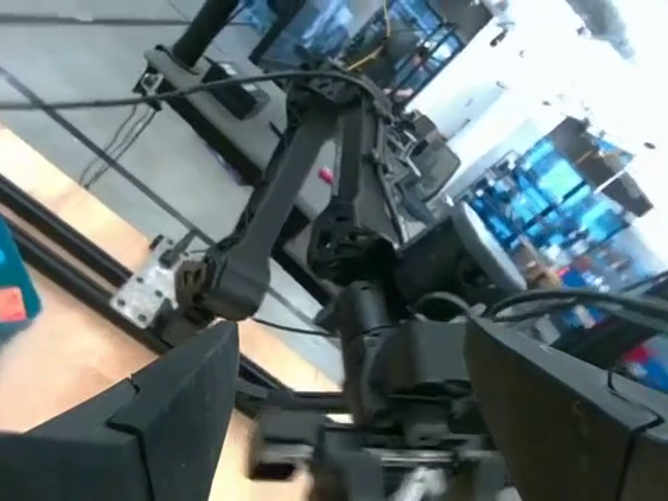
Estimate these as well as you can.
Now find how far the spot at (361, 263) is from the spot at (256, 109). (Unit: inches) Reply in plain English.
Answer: A straight line from the spot at (256, 109) to the spot at (361, 263) would be 26.4 in long.
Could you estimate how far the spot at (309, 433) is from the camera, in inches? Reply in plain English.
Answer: The picture puts the spot at (309, 433) at a depth of 9.1 in.
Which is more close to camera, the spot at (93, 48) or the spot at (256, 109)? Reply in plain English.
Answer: The nearer to the camera, of the spot at (93, 48) and the spot at (256, 109), is the spot at (256, 109).
